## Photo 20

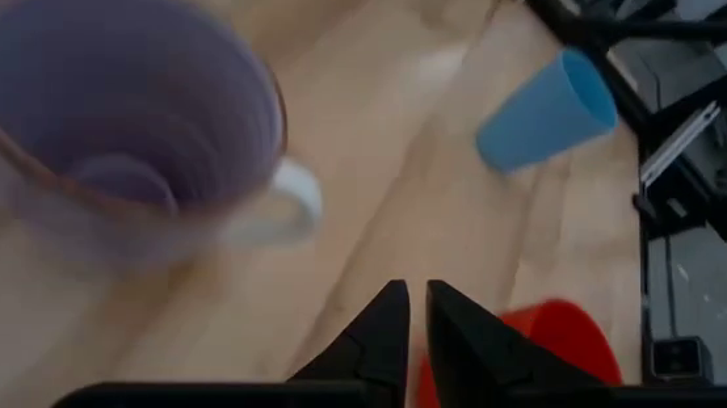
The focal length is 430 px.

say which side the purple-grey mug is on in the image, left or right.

left

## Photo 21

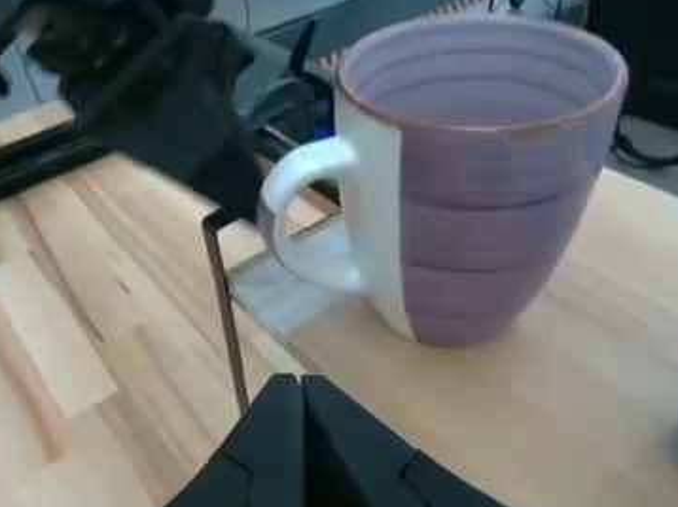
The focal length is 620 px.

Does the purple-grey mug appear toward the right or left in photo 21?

right

